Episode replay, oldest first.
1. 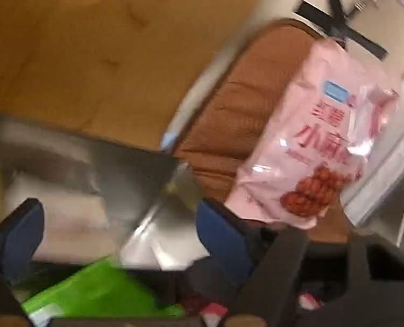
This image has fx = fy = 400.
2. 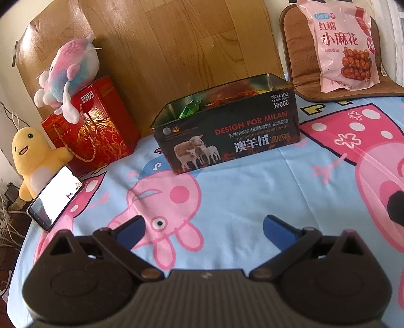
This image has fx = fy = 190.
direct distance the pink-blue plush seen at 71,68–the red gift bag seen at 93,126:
0.148 m
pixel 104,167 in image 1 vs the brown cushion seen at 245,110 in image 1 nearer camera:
pixel 104,167 in image 1
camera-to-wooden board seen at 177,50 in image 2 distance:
0.365 m
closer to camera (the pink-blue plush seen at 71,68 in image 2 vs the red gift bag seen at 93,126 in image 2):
the pink-blue plush
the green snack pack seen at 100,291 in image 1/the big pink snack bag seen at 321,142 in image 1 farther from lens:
the big pink snack bag
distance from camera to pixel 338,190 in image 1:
0.496 m
